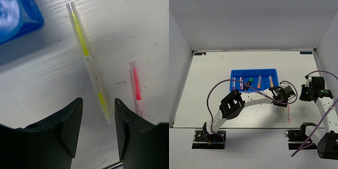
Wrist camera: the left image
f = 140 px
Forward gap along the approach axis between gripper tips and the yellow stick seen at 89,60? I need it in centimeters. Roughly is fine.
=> roughly 4 centimeters
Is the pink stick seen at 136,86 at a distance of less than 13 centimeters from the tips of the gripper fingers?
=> yes
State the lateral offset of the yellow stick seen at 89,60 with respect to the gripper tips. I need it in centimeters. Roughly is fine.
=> 1 centimeter left
